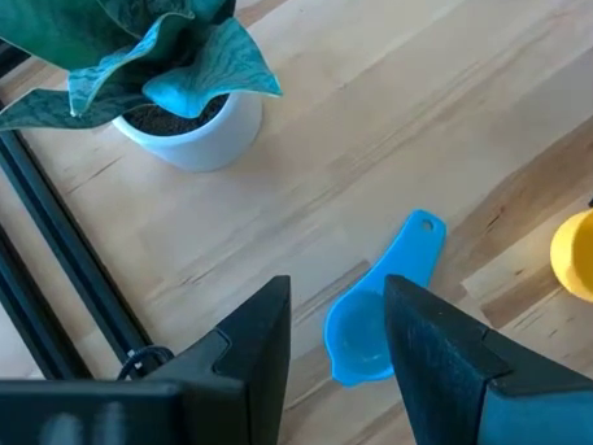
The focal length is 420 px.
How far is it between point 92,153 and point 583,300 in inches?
15.82

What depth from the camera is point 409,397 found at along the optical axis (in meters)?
0.088

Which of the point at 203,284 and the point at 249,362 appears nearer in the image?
the point at 249,362

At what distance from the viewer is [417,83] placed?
0.333 m

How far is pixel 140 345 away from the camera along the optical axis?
321 mm

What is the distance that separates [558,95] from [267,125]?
0.230 m

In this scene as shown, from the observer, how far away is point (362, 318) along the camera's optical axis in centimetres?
29.4

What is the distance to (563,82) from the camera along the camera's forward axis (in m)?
0.324

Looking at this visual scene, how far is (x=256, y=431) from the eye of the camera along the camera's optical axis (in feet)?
0.211

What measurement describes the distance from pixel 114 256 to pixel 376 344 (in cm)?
21.6

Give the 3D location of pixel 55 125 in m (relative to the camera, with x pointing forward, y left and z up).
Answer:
(0.175, 0.100, 0.040)

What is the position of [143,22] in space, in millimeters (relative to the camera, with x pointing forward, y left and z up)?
(215, 78, 102)

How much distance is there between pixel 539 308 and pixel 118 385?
33.9 centimetres

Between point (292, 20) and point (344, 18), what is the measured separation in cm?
4.3

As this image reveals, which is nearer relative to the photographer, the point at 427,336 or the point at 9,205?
the point at 427,336

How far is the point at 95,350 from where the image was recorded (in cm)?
32.7

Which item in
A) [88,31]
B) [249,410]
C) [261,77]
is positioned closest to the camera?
[249,410]

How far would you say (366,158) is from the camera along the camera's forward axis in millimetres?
331

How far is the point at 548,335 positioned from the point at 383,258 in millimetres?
138

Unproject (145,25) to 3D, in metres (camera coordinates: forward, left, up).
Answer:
(0.216, 0.077, 0.101)

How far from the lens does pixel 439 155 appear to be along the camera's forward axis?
326 millimetres

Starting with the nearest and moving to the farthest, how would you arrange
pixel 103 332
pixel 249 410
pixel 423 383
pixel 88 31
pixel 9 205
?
1. pixel 249 410
2. pixel 423 383
3. pixel 88 31
4. pixel 103 332
5. pixel 9 205

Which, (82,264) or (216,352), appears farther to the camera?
(82,264)
